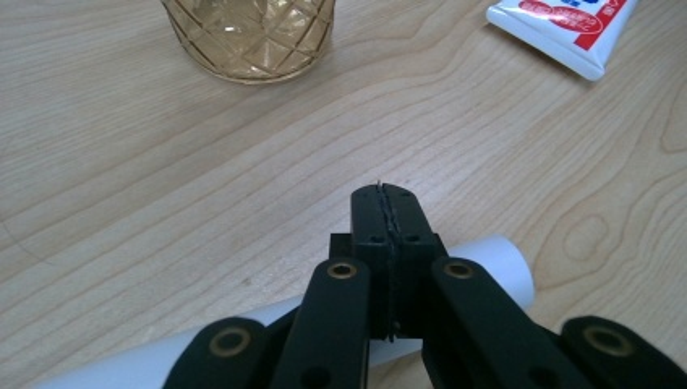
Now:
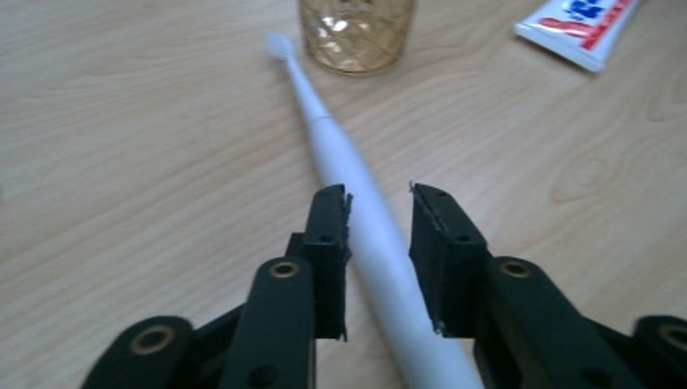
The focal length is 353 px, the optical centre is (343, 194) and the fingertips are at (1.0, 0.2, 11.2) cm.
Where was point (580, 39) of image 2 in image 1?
[573, 33]
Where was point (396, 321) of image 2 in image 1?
out of view
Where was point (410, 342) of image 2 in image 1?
out of view
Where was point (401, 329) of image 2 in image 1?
out of view
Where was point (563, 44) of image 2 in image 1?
[550, 39]
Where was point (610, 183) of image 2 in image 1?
[612, 255]
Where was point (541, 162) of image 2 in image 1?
[519, 223]
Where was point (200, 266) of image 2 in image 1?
out of view
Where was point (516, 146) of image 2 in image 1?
[482, 196]
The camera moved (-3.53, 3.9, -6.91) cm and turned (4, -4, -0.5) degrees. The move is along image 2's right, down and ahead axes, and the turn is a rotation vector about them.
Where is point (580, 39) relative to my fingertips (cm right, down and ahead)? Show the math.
In image 1: (573, 33)
Lens distortion: small
Without the rotation = (573, 33) rotated by (-4, 4, 0.5) degrees = (604, 57)
Shift in x = 604 − 580 = 24 px
Pixels from centre = 604 − 343 = 261 px
Depth = (focal length × move right − pixels from centre × move ahead) ÷ shift = (353 × (-3.53) − 261 × (-6.91)) ÷ 24 = (-1246.09 − (-1803.51)) ÷ 24 = 557.42 ÷ 24 = 23.2 cm
Right of the camera ≈ 15.8 cm
Down from the camera ≈ -10.3 cm
Offset = (right, down, depth) − fingertips = (15.8, -10.3, 23.2) − (1.0, 0.2, 11.2) = (14.8, -10.5, 12.0) cm
Between the fingers? no
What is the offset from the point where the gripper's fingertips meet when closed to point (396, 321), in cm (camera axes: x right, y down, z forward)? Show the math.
In image 1: out of view, so can't triangulate
Depth ≈ 12.8 cm
Right of the camera = (x − centre x) × depth ÷ focal length = (396 − 343) × 12.8 ÷ 353 = 1.9 cm
Down from the camera = (y − centre y) × depth ÷ focal length = (321 − 194) × 12.8 ÷ 353 = 4.6 cm
Offset = (right, down, depth) − fingertips = (1.9, 4.6, 12.8) − (1.0, 0.2, 11.2) = (0.9, 4.4, 1.6) cm
Between the fingers? no
